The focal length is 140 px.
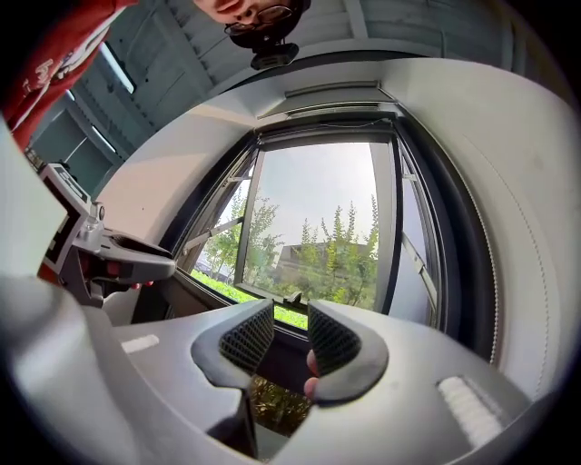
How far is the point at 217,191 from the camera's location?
49.6 cm

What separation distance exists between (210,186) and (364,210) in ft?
1.997

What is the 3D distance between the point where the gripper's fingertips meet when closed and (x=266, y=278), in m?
0.561

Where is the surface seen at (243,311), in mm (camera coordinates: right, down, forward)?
(-31, 53, 83)

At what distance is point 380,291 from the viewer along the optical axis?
433 millimetres

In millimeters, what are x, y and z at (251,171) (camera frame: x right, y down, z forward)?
(-205, -327, 678)

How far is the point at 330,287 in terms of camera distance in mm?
523

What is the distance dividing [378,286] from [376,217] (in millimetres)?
265

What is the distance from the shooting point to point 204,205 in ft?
1.476

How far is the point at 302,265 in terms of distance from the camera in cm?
57.6

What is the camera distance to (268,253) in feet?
2.106

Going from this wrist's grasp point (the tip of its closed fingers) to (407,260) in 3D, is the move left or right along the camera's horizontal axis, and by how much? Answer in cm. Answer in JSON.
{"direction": "right", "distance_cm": 37.3}

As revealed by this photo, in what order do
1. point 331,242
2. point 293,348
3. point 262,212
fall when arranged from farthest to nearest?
1. point 262,212
2. point 331,242
3. point 293,348

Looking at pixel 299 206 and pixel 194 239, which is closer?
pixel 194 239

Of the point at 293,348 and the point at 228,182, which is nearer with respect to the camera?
the point at 293,348

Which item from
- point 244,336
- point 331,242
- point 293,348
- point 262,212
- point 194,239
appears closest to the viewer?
point 244,336

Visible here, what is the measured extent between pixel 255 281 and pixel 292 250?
0.829ft

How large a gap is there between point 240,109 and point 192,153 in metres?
0.377

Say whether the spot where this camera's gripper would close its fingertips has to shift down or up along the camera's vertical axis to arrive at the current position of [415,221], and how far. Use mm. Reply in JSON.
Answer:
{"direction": "up", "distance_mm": 89}

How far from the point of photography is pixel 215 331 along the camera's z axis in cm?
5.8

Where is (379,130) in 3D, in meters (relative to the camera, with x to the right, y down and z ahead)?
(0.383, -0.437, 0.443)

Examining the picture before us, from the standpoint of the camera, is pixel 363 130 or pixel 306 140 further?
pixel 306 140

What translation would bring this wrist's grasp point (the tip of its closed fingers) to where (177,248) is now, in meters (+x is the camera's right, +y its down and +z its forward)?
(-0.357, -0.003, 0.266)

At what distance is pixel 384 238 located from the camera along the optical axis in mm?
464

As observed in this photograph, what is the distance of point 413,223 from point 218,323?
1.692ft

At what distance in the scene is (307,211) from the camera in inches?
23.34

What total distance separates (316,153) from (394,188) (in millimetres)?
386
